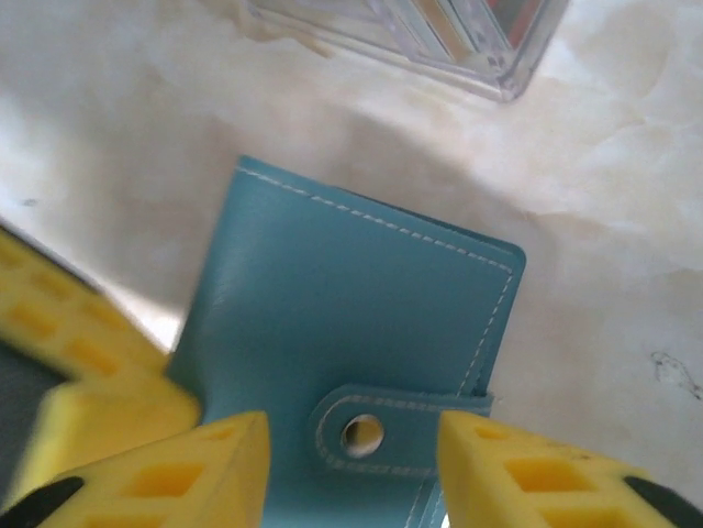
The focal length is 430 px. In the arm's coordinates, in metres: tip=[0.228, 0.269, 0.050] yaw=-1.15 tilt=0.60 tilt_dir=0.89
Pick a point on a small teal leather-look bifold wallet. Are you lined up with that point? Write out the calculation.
Small teal leather-look bifold wallet: pixel (347, 318)
Spot straight below the gripper: (374, 412)
Offset right in the image ≈ -0.006 m
Offset up in the image ≈ 0.024 m
Image right, in the arm's axes = (cos(yaw), sin(yaw)) = (cos(-1.15), sin(-1.15)) = (0.408, -0.913)
Image up, in the arm's axes = (-sin(yaw), cos(yaw)) = (0.913, 0.408)
Move = offset right · image right + offset up · image up = -0.006 · (0.408, -0.913) + 0.024 · (0.913, 0.408) = (0.019, 0.015) m
New position = tip + move = (0.228, 0.269) + (0.019, 0.015) = (0.247, 0.284) m
Length of the move = √(0.019² + 0.015²) = 0.024 m
Lined up (within 0.02 m)? 0.024 ≥ 0.02, so no
